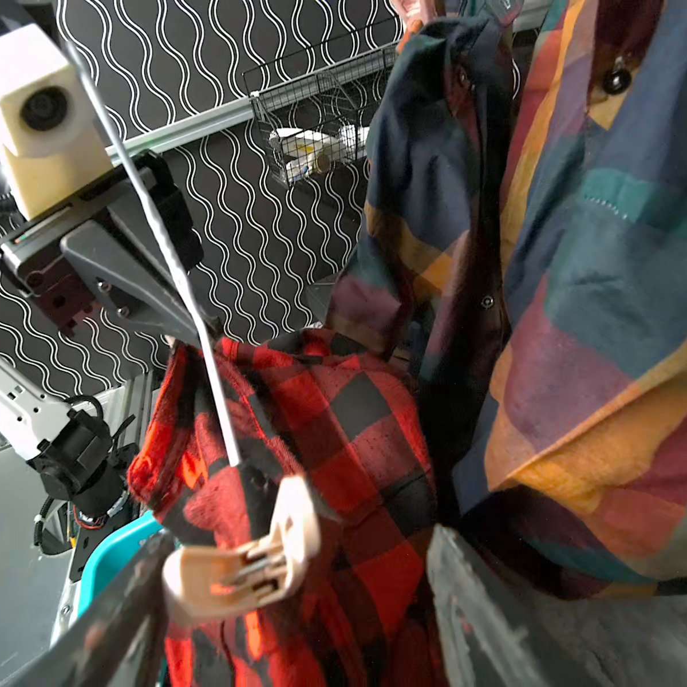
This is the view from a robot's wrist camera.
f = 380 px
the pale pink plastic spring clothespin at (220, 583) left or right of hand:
Left
